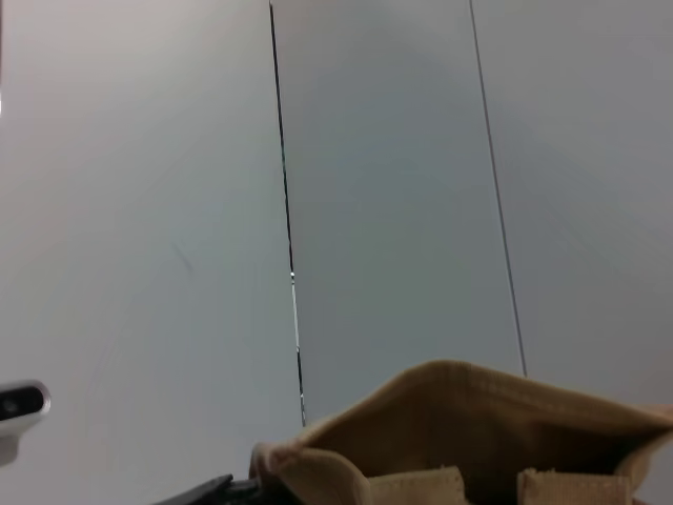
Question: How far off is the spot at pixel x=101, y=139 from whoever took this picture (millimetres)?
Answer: ~880 mm.

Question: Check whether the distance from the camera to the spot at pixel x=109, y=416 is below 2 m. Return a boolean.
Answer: True

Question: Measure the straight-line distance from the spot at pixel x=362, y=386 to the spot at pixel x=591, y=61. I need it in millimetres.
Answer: ~482 mm.

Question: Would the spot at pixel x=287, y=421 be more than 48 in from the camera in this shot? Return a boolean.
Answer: False

